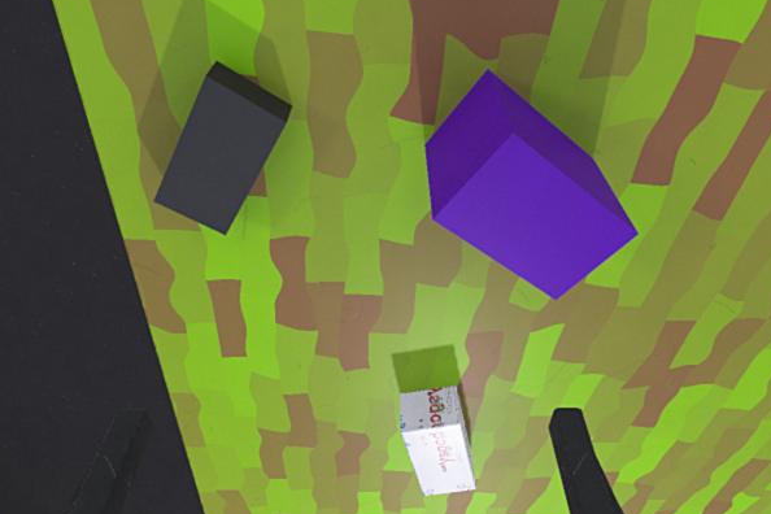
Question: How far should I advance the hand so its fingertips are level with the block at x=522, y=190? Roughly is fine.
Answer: 9 cm forward.

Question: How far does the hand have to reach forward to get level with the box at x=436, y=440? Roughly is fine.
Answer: The box at x=436, y=440: 12 cm.

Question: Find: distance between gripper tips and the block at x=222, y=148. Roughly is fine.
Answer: That's about 15 cm.

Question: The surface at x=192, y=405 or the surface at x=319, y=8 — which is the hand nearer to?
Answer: The surface at x=319, y=8 is nearer.

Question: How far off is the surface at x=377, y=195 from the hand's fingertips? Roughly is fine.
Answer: The surface at x=377, y=195 is 15 cm away.

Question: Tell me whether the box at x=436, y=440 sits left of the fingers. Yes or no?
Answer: no

